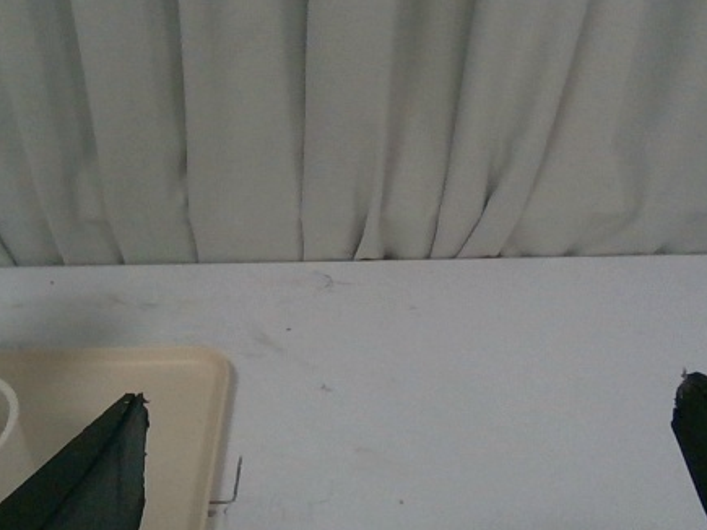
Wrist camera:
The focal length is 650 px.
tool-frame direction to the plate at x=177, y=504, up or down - down
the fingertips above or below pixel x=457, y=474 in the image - above
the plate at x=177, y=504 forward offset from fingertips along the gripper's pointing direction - 18.4 cm
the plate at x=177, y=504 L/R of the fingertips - left
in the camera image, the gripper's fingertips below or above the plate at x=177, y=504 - above
